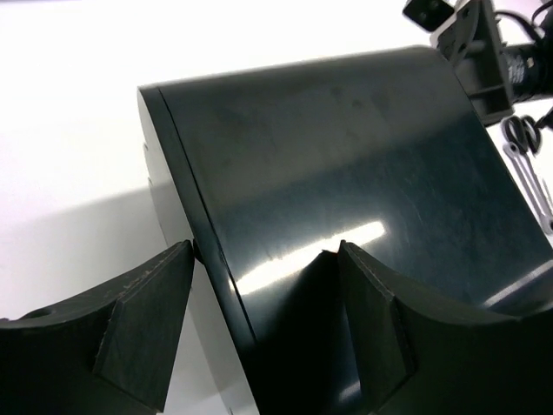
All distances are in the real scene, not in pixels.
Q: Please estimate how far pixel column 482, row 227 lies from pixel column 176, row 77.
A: approx 31.8 centimetres
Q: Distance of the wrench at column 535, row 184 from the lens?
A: Depth: 46.7 centimetres.
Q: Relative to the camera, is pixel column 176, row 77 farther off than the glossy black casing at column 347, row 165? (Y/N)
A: Y
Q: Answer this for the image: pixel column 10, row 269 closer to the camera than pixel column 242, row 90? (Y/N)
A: N
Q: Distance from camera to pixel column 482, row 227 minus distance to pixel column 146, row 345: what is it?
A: Looks like 7.7 centimetres.
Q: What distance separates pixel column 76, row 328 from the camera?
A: About 6.6 centimetres from the camera.
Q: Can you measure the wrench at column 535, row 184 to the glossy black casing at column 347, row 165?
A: The distance is about 44.7 centimetres.
